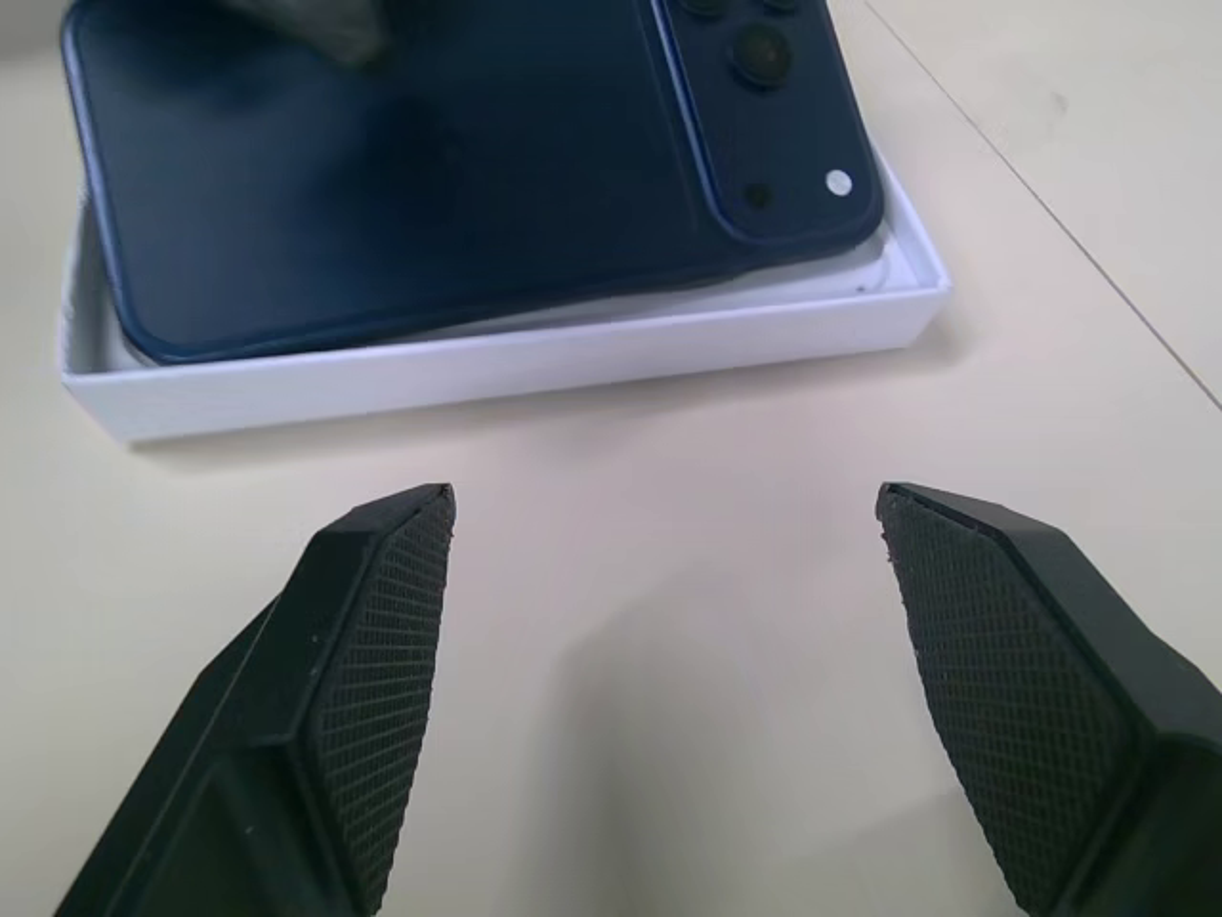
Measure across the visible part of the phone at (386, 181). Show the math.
True size ~ 16.3 cm
Endpoints: (88, 181), (879, 181)
Apparent size = 879 - 88 = 791 px
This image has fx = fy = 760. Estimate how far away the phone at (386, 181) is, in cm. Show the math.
Depth = focal length * true size / apparent size = 760 * 16.3 / 791 = 15.7 cm
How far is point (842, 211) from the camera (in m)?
0.17
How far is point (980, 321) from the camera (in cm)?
17.9
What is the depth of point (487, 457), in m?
0.14
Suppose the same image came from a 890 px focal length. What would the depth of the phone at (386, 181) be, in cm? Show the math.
Depth = focal length * true size / apparent size = 890 * 16.3 / 791 = 18.3 cm
